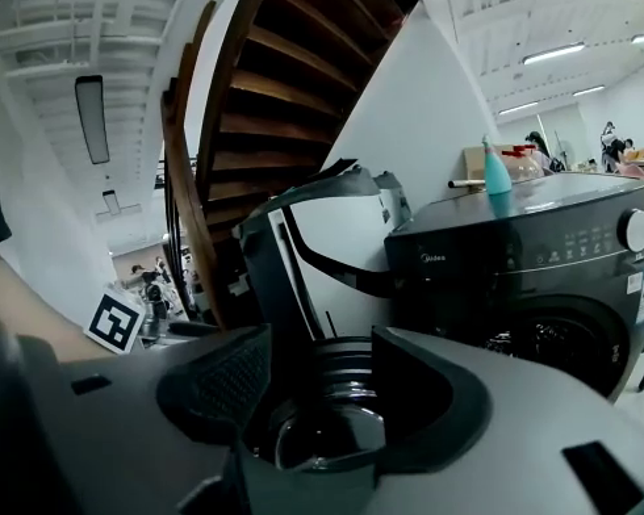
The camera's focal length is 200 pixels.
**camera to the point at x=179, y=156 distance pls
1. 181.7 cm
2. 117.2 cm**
2

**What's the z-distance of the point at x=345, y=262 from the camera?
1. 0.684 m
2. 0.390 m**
1

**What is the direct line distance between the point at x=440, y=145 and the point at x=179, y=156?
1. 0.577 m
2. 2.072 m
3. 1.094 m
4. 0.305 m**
2

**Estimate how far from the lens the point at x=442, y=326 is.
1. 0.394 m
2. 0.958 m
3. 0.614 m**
1

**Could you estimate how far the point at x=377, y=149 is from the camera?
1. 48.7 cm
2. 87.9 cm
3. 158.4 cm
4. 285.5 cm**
3

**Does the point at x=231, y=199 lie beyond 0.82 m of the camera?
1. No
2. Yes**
2

